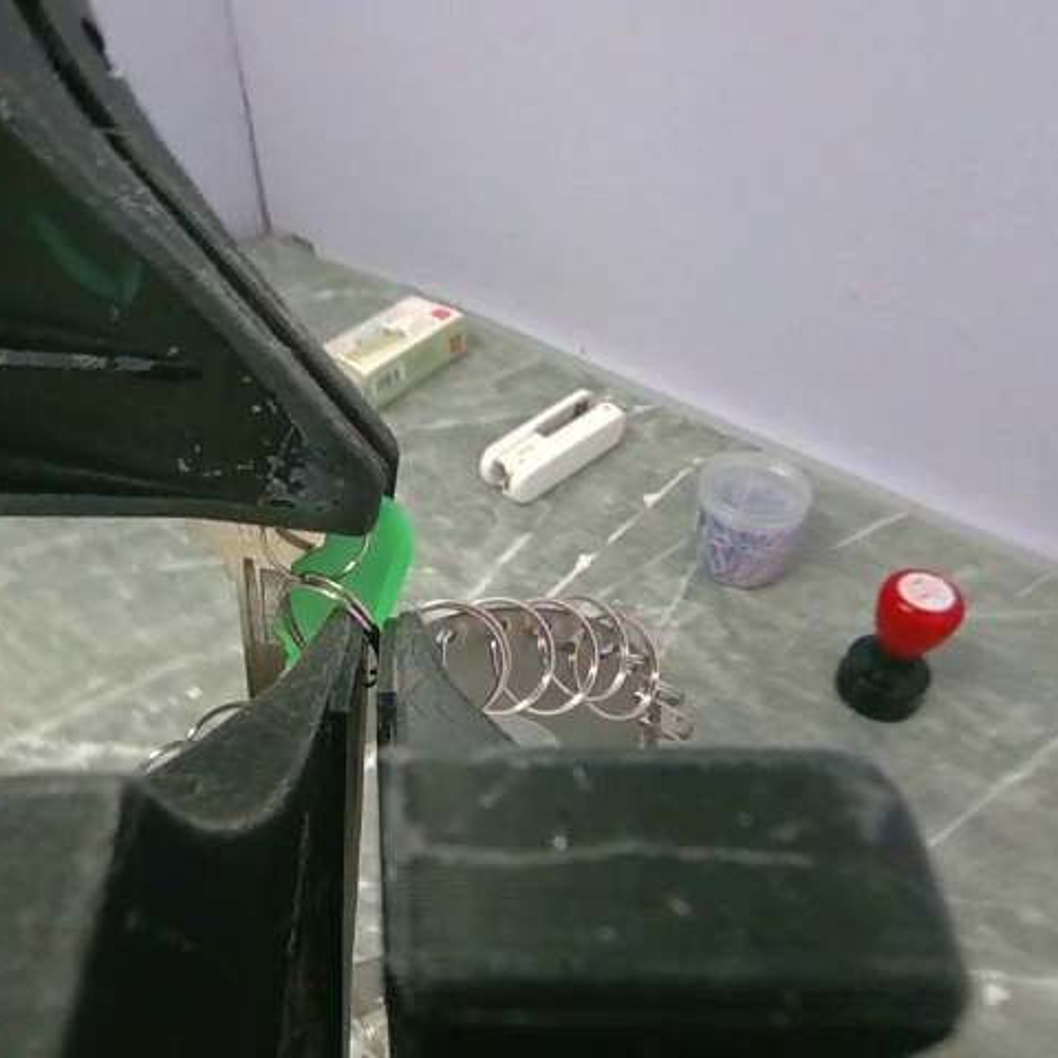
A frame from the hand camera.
To reach the cup at <754, 514> starting at the white stapler at <552, 448>, which would be the wrong way to move in the image, left or right?
=> Left
A person faces the camera. To push the cup at <754, 514> toward the green key at <389, 556>, which way should they slide it, their left or right?
=> Right
Suppose a radar at the camera lens pinged once. Would the echo off the white stapler at <552, 448> arrive after the echo off the green key at <389, 556>?
=> Yes
Which wording, closer to or farther from, turns 'the green key at <389, 556> is ___ the lens than the cup at <754, 514>' into an incorrect statement?
=> Farther from
If the white stapler at <552, 448> tows the green key at <389, 556> behind it, which way is the pair heading in the image, left or right?
=> Right
